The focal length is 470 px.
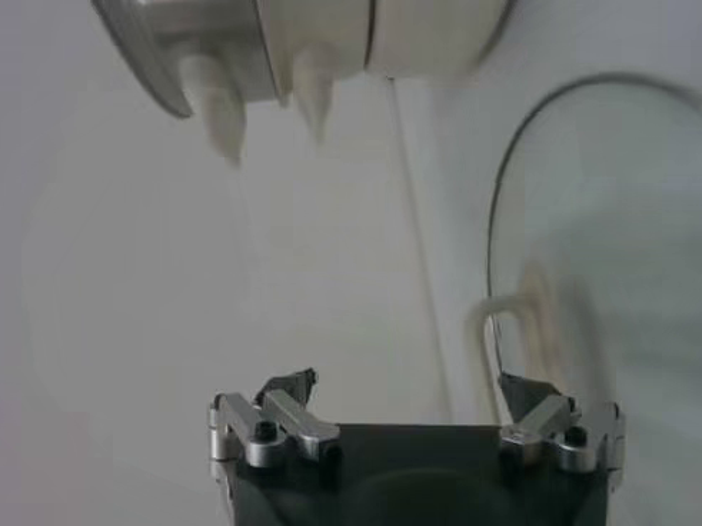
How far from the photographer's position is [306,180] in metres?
0.648

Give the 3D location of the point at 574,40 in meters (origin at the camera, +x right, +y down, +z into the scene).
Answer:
(0.112, -0.112, 0.227)

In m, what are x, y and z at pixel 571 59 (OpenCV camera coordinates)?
(0.114, -0.105, 0.233)

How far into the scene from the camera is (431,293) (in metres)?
0.618

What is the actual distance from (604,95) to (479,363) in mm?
311

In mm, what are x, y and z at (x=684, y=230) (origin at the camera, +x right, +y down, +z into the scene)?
(136, -13, 180)

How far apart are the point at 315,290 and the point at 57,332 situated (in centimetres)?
33.4

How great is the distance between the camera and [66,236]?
2.105 ft

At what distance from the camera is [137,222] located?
0.643 m

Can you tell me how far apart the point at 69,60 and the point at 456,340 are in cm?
62.3

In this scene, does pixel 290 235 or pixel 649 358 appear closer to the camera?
pixel 649 358

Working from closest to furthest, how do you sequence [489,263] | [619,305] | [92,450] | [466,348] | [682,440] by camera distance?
1. [682,440]
2. [619,305]
3. [489,263]
4. [466,348]
5. [92,450]

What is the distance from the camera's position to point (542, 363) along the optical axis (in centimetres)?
32.9

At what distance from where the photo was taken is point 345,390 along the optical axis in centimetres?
63.3

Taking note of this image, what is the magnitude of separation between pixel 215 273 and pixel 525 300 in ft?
1.421

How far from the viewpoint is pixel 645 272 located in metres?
0.207

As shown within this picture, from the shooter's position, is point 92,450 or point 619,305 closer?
point 619,305

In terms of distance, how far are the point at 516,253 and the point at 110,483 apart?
1.943 ft

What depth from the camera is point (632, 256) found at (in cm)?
21.3

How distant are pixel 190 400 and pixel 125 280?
7.05 inches

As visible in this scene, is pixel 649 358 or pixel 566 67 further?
pixel 566 67

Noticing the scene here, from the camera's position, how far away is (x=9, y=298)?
0.637m

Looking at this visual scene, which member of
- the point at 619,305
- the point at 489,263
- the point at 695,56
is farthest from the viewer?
the point at 489,263
